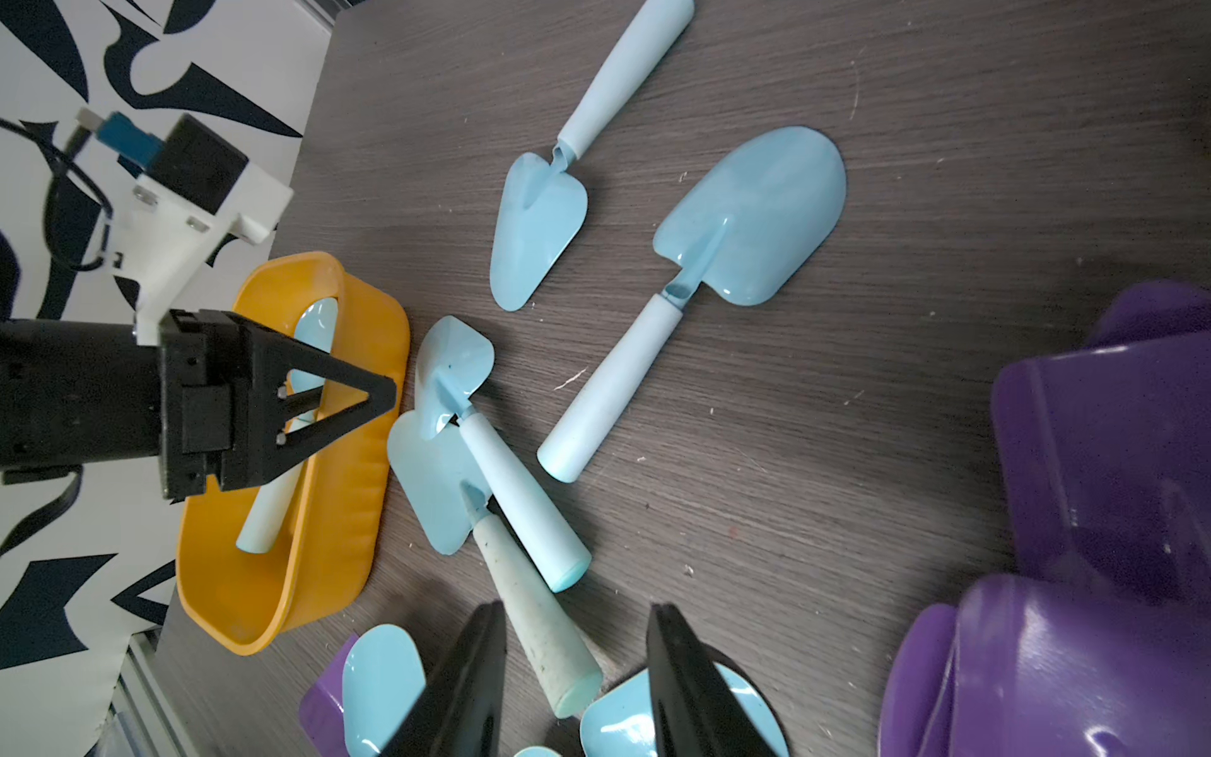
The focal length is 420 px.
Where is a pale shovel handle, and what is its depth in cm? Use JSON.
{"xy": [537, 629], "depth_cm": 19.7}
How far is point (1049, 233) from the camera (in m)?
0.156
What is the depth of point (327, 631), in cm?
31.9
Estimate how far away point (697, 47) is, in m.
0.247
